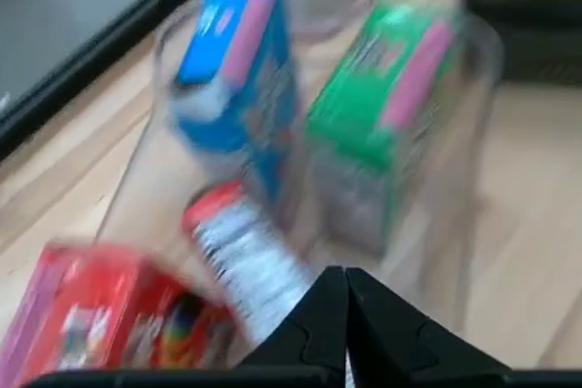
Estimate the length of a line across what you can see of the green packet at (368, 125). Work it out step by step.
Actual size ≈ 12.5 cm
Edge pixels: (328, 230), (414, 6)
Size in the image = sqrt((414 - 328)^2 + (230 - 6)^2) = 240 px
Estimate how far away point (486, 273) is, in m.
0.256
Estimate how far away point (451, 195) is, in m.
0.279
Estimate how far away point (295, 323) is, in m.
0.073
